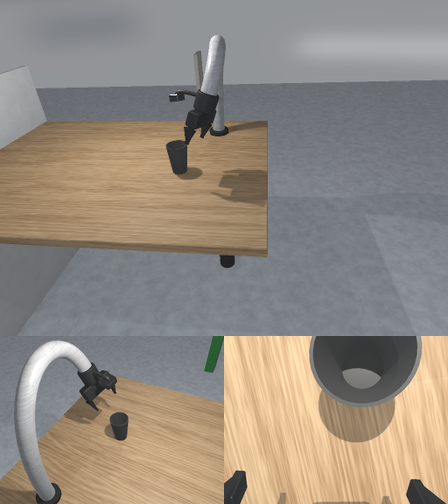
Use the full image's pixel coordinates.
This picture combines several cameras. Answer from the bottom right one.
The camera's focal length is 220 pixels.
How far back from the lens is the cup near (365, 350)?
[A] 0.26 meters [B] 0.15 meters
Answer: [A]
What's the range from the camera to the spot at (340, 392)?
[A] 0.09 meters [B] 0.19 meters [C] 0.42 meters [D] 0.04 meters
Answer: [B]
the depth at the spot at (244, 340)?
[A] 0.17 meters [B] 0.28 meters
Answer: [B]
